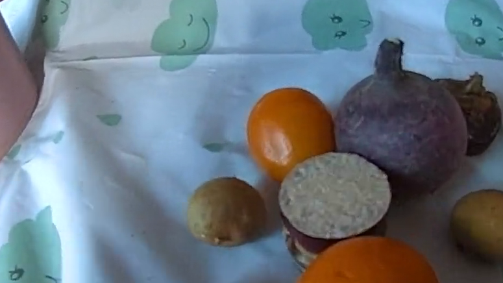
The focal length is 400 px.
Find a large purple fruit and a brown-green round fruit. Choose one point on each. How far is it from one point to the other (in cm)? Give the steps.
Large purple fruit: pixel (399, 119), depth ≈ 12.6 cm
Brown-green round fruit: pixel (489, 219), depth ≈ 12.5 cm
Offset in the image plane ≈ 4.6 cm
Depth offset = 12.6 - 12.5 = 0.1 cm
Straight-line distance = sqrt(offset in the image plane^2 + depth offset^2) = sqrt(4.6^2 + 0.1^2) = 4.6 cm
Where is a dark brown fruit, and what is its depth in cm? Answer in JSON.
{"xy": [478, 105], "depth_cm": 16.2}
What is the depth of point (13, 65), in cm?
19.0
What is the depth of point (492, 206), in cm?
12.6
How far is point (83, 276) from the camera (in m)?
0.126
